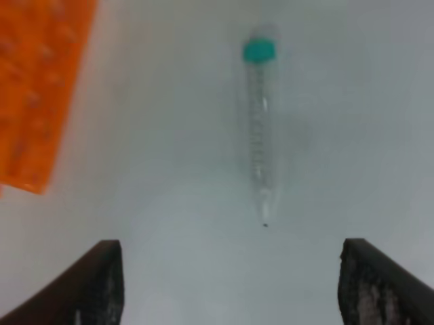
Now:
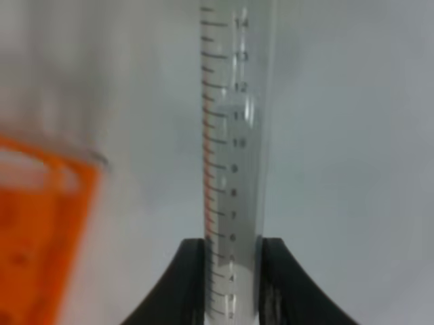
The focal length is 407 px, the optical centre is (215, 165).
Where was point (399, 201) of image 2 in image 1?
out of view
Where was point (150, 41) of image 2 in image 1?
out of view
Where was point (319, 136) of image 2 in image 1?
out of view
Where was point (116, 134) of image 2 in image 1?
out of view
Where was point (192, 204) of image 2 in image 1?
out of view
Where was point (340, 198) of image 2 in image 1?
out of view
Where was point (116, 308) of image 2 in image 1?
[110, 75]
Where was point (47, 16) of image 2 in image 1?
out of view
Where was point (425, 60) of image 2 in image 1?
out of view
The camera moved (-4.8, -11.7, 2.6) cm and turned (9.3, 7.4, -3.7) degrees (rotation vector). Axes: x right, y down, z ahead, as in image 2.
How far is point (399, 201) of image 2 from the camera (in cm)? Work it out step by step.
Same point in image 1: out of view, so can't triangulate
Depth by eye ≈ 26.4 cm
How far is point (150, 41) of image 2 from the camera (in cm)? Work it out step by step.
Same point in image 1: out of view, so can't triangulate
Depth by eye ≈ 28.8 cm
